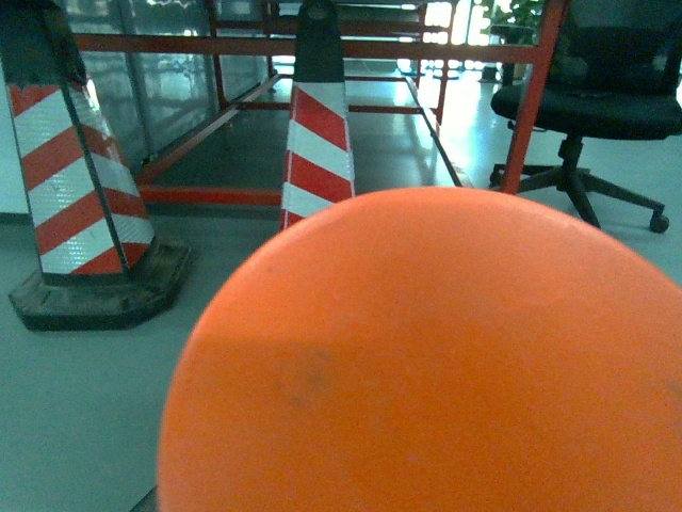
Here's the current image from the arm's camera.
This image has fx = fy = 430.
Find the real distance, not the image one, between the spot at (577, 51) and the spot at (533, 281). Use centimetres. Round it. Around 177 cm.
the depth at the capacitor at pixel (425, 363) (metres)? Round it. Close to 0.06 m.
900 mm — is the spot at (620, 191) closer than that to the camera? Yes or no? no
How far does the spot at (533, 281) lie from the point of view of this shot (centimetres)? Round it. That's 7 cm.
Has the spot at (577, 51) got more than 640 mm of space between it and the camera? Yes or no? yes
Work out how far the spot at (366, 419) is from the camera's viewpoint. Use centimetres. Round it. 6 cm, roughly.
